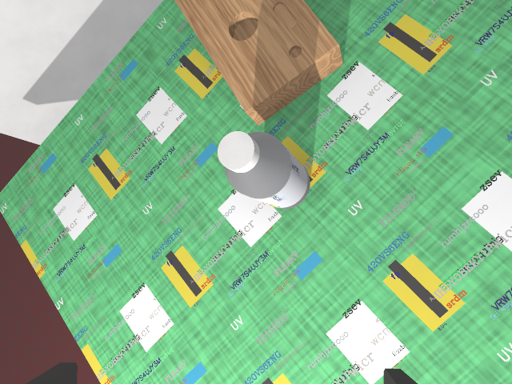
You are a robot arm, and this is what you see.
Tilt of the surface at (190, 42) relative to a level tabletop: 0°
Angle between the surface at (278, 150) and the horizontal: 62°
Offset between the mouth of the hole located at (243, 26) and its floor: 1.5 centimeters
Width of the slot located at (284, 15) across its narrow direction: 1.4 centimeters
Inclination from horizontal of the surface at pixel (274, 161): 62°
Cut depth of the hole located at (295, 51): 0.5 centimeters
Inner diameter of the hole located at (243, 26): 3.6 centimeters
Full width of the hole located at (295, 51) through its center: 1.4 centimeters
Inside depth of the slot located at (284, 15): 0.3 centimeters
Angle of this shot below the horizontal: 69°
